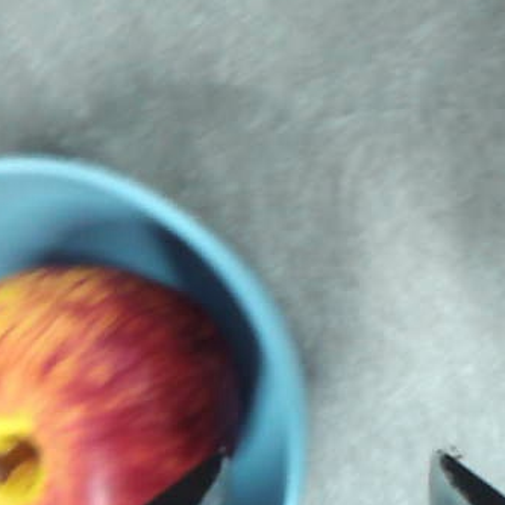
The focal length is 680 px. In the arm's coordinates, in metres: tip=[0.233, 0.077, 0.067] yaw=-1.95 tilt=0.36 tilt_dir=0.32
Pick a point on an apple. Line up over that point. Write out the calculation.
Apple: pixel (72, 388)
Going straight down, the gripper lands at: (387, 407)
Error right in the image ≈ -0.054 m
Error up in the image ≈ 0.014 m
Image right, in the arm's axes = (cos(yaw), sin(yaw)) = (cos(-1.95), sin(-1.95)) = (-0.370, -0.929)
Image up, in the arm's axes = (-sin(yaw), cos(yaw)) = (0.929, -0.370)
Move = error right * image right + error up * image up = -0.054 * (-0.370, -0.929) + 0.014 * (0.929, -0.370) = (0.033, 0.045) m
Goal = tip + move = (0.233, 0.077) + (0.033, 0.045) = (0.266, 0.122) m
Distance to move = sqrt(0.033^2 + 0.045^2) = 0.056 m
Already lined up (within 0.02 m)? 0.056 >= 0.02, so no
